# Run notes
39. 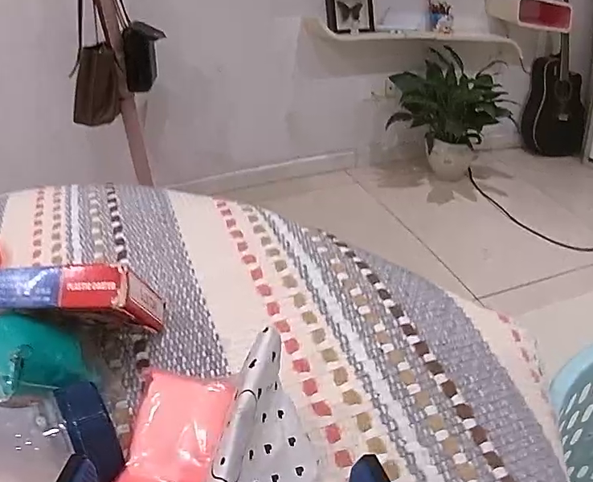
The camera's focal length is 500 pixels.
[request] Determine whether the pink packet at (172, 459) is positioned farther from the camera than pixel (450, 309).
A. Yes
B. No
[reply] B
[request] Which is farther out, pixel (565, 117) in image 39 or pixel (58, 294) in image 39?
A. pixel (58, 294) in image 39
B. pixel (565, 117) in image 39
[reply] B
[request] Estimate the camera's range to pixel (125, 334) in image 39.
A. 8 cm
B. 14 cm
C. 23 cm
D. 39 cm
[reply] C
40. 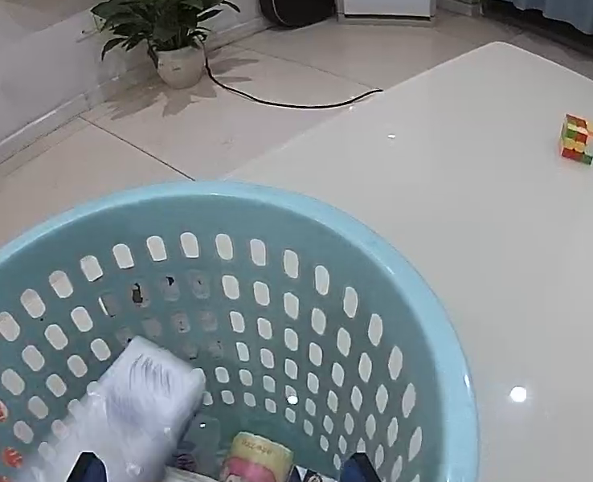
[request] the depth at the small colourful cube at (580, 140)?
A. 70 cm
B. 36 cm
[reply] A
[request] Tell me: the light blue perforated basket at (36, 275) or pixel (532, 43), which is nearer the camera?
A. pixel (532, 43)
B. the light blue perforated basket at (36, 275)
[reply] B
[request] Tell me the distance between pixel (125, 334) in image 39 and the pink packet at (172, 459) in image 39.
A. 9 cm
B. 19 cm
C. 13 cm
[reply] A
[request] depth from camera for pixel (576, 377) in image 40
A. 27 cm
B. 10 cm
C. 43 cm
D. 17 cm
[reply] C
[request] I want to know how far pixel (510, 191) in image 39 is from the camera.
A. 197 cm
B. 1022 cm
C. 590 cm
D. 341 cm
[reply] A
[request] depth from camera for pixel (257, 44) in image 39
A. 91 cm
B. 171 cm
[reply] B
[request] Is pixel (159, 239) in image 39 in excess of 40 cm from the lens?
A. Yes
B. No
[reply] B
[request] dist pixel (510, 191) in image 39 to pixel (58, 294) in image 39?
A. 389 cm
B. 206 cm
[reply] B
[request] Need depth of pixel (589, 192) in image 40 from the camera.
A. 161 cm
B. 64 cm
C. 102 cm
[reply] B
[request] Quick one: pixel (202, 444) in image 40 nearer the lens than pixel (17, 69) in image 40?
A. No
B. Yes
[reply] B
